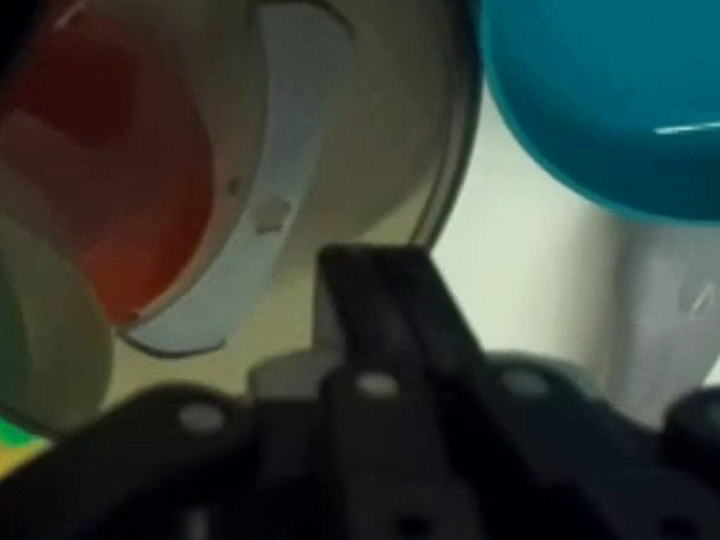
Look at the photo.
Estimate the camera's range to pixel (412, 343).
Options: 8.5 centimetres | 5.0 centimetres | 14.3 centimetres | 3.0 centimetres
14.3 centimetres
How far is pixel (116, 42) from me, looking through this camera?
Options: 42.7 centimetres | 20.1 centimetres | 29.3 centimetres
20.1 centimetres
Please determine whether pixel (317, 222) is closer to the camera than pixel (662, 303).
Options: Yes | No
Yes
